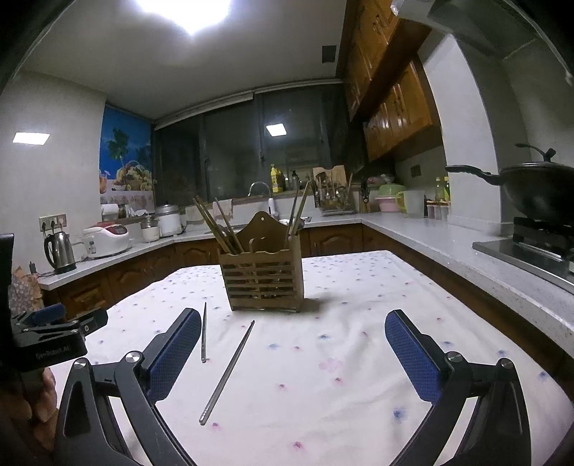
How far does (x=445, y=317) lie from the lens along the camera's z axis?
0.872ft

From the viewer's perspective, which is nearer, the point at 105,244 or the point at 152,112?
the point at 105,244

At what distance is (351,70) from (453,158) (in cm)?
129.1

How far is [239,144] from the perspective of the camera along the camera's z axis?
6.919ft

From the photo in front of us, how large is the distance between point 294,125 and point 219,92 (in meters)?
0.922

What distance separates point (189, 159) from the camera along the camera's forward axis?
218.1cm

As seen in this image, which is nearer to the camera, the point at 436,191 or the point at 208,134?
the point at 436,191

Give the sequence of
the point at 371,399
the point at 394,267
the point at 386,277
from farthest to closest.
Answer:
the point at 394,267 → the point at 386,277 → the point at 371,399

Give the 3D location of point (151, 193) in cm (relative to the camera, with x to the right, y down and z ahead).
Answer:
(-163.2, -61.8, 215.8)

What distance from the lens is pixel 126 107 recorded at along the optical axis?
58.92 inches

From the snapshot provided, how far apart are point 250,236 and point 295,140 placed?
1.907 m

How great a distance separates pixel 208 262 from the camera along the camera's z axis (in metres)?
1.575

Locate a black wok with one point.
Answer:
(535,191)

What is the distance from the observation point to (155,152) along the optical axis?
2137mm

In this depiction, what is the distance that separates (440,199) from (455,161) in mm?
426

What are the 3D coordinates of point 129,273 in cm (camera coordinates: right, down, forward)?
(-99.0, 16.7, 107.6)

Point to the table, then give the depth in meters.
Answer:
[359, 358], 0.236 meters

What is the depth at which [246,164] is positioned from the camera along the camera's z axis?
6.991 ft

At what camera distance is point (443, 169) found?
1.083 m
